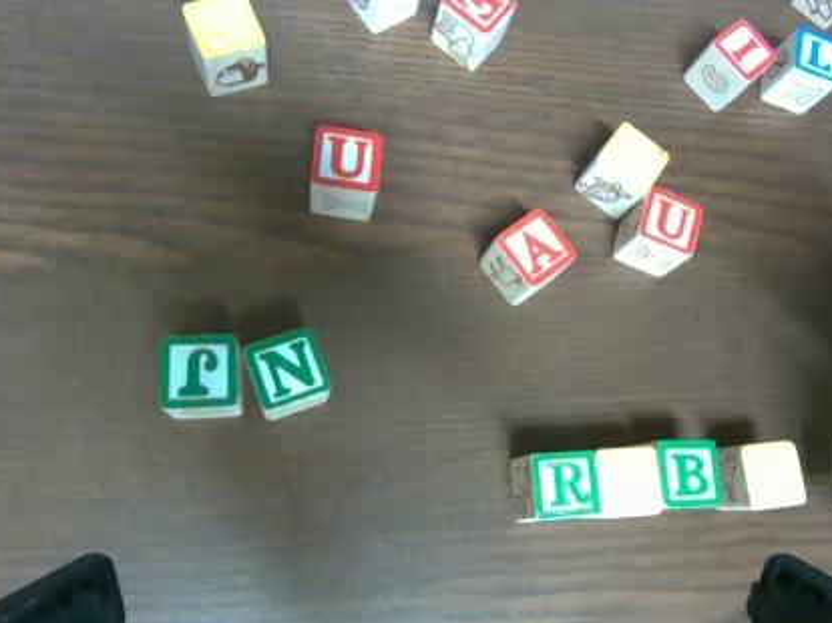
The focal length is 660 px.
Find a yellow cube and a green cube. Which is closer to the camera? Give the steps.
Yellow cube: pixel (228, 37), depth ≈ 29.5 cm
Green cube: pixel (286, 360), depth ≈ 26.9 cm
Depths: 26.9 < 29.5
Answer: green cube
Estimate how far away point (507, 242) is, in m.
0.301
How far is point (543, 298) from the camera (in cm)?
33.2
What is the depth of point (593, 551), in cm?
30.9
